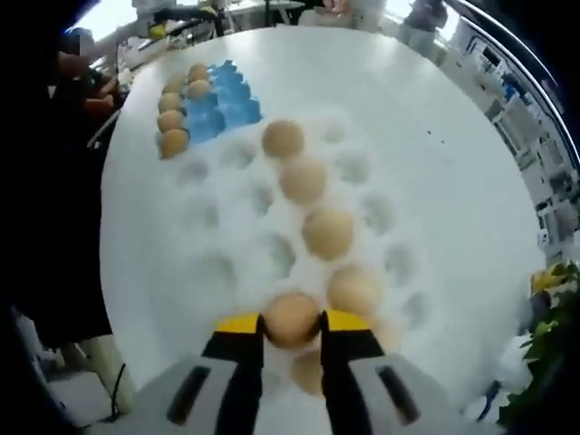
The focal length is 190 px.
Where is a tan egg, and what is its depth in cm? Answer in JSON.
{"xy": [329, 227], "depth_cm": 14.7}
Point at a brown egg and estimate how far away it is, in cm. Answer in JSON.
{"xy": [291, 317], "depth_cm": 10.0}
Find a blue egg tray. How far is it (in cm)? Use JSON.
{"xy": [228, 108], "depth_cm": 19.9}
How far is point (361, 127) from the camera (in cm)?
23.2
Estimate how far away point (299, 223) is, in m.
0.157
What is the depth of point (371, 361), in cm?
5.5
